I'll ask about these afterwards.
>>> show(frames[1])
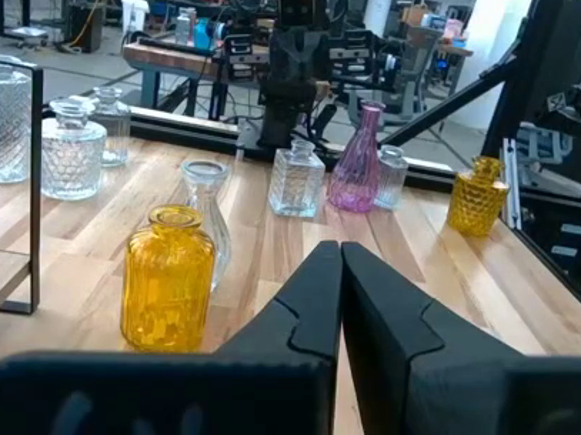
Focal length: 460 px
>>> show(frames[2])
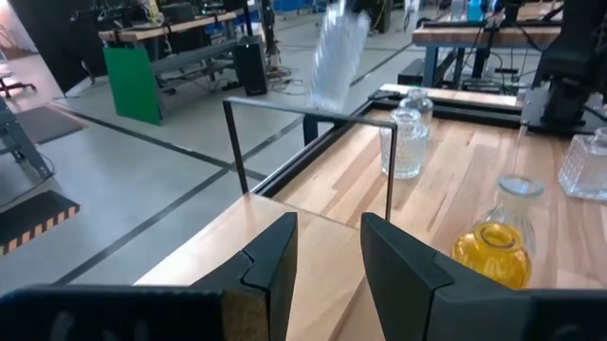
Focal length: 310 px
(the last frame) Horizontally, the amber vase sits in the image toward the right.
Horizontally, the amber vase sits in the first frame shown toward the left.
